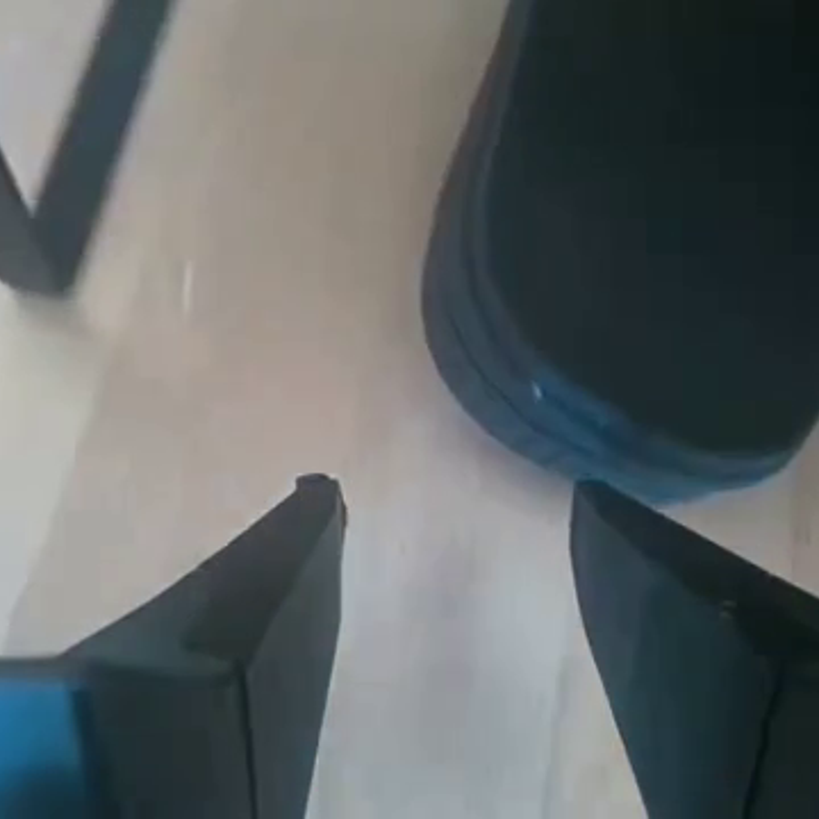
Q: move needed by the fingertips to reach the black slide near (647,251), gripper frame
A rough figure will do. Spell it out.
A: Four centimetres right, four centimetres up, four centimetres forward
